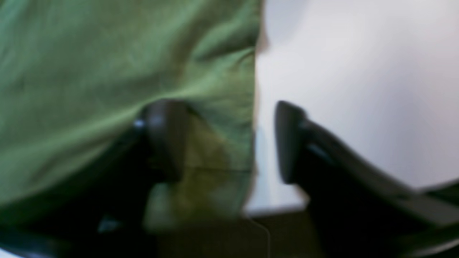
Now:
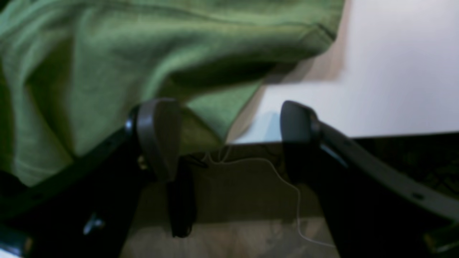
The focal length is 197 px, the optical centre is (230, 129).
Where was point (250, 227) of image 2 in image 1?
out of view
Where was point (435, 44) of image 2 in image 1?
[348, 123]
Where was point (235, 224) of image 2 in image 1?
out of view
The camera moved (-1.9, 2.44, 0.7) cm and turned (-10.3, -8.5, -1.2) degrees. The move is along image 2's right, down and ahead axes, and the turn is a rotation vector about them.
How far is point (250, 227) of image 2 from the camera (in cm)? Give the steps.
In image 1: out of view, so can't triangulate
Depth ≈ 81.3 cm
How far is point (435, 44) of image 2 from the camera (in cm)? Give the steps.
In image 1: (348, 123)
Lens distortion: too large to triangulate
Depth ≈ 11.4 cm
